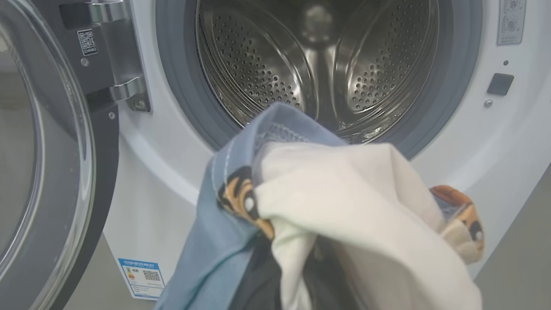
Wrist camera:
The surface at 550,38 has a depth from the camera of 0.261 meters.
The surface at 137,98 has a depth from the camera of 0.345 meters.
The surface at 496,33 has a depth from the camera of 0.274 meters.
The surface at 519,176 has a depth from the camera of 0.332 meters.
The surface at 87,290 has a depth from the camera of 0.574 meters.
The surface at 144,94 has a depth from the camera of 0.343 meters.
